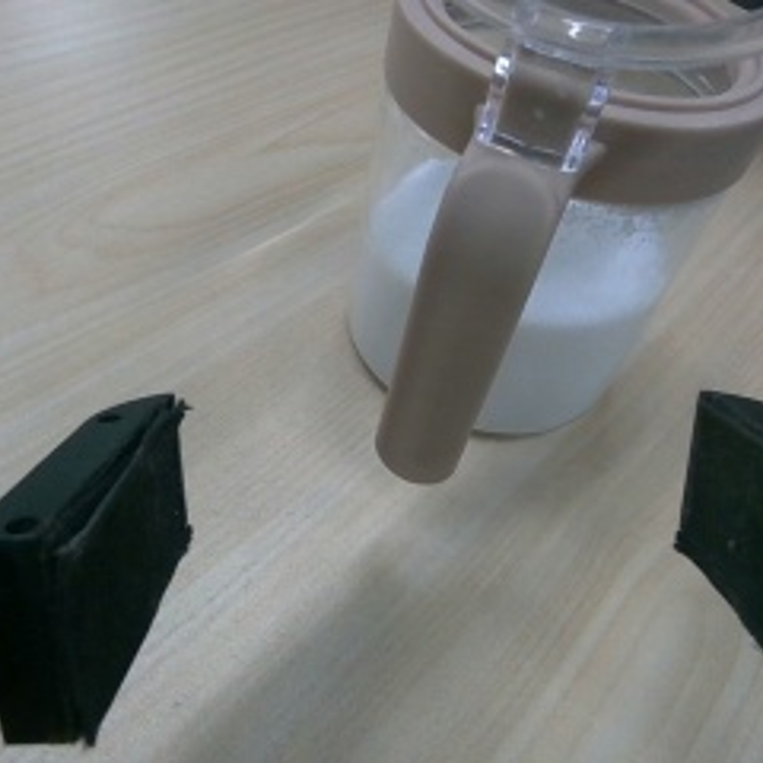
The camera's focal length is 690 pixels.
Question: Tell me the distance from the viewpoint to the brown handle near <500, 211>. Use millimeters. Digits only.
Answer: 100

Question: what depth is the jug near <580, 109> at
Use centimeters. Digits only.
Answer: 9.7

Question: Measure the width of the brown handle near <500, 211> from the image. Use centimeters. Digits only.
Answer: 1.7

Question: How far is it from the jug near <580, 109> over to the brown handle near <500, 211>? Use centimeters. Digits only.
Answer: 1.8

